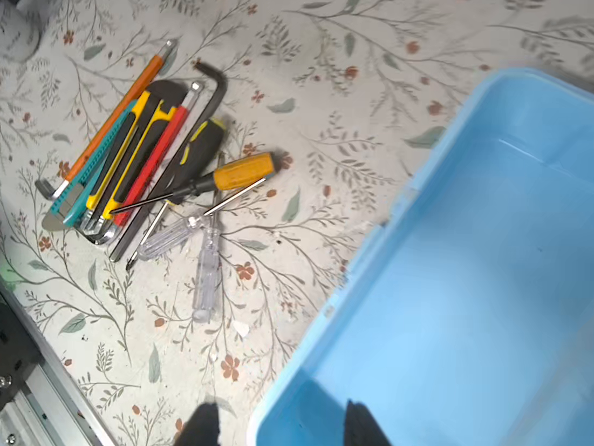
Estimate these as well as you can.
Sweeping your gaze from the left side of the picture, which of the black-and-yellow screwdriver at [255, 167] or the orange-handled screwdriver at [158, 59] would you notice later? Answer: The black-and-yellow screwdriver
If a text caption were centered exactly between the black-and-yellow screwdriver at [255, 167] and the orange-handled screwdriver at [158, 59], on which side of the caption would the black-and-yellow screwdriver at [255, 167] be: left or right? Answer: Right
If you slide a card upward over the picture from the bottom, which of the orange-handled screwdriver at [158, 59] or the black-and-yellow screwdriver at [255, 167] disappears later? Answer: The orange-handled screwdriver
